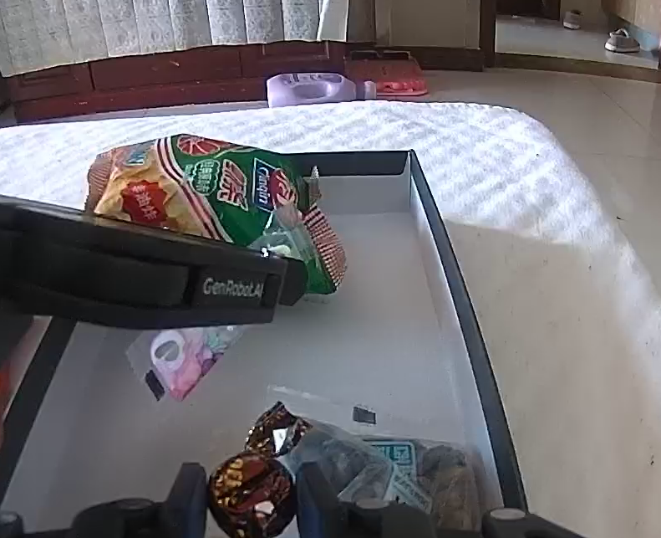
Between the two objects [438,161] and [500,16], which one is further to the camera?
[500,16]

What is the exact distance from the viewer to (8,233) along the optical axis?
0.385 ft

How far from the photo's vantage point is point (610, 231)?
0.369 metres

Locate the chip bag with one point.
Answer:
(212,187)

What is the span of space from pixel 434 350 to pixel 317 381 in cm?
5.6

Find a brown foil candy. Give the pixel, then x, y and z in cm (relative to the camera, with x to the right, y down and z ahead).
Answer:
(250, 489), at (-1.6, 4.4, 11.9)

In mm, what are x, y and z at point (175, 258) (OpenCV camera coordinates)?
(-33, -3, 132)

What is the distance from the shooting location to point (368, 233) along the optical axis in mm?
364

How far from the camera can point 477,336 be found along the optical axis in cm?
23.4

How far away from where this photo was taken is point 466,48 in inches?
89.89

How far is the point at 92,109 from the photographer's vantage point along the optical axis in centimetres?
199.6

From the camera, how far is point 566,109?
2030mm

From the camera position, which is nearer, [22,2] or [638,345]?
[638,345]

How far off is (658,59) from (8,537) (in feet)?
10.971

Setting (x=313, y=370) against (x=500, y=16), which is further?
(x=500, y=16)

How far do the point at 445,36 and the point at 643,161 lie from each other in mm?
926

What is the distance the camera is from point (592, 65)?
2.517 meters

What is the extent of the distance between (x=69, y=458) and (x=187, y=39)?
1.862m

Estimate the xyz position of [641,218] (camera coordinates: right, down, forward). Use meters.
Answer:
(0.784, -0.138, 1.419)

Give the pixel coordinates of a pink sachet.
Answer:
(187,354)
